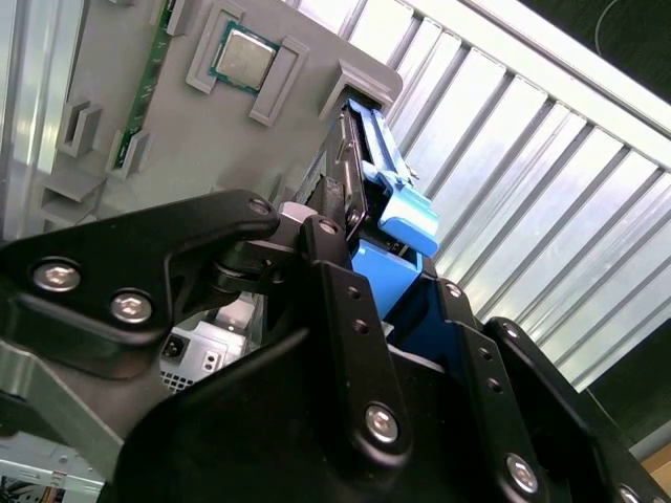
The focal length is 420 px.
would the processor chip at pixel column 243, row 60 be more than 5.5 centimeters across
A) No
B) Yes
A
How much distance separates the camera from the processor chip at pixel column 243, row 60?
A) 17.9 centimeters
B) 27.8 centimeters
B
